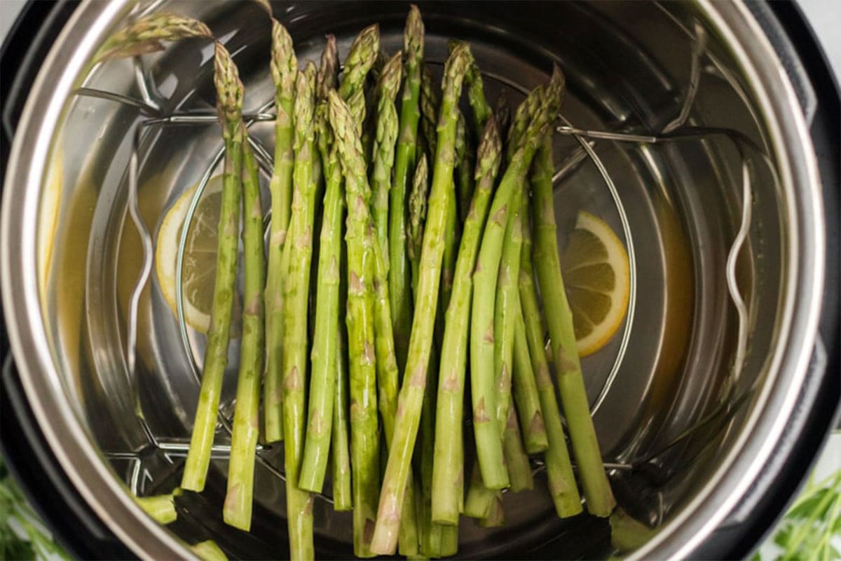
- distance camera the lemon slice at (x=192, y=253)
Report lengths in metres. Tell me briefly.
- Approximately 0.364 meters.
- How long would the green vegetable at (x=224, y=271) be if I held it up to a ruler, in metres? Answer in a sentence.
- I'd put the green vegetable at (x=224, y=271) at 0.148 meters.
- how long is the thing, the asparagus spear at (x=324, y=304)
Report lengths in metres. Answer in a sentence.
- I'd say 0.146 meters.
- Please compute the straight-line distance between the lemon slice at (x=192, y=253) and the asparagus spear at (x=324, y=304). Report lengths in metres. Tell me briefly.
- approx 0.078 meters
